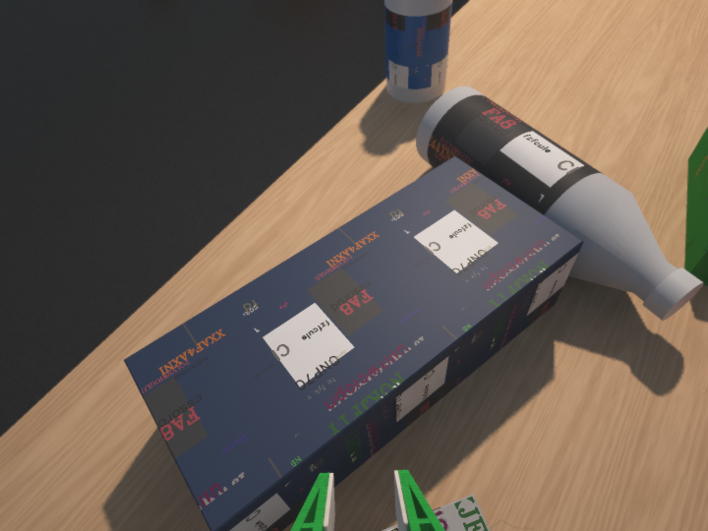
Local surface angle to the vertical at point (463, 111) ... 72 degrees
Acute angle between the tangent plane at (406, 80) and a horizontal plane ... 90 degrees
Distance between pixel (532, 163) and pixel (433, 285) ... 11.9 cm
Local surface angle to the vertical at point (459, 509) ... 90 degrees
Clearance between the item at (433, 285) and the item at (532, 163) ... 0.5 cm
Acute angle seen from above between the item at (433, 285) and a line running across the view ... 37 degrees
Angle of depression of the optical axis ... 52 degrees
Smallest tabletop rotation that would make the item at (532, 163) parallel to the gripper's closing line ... 60 degrees
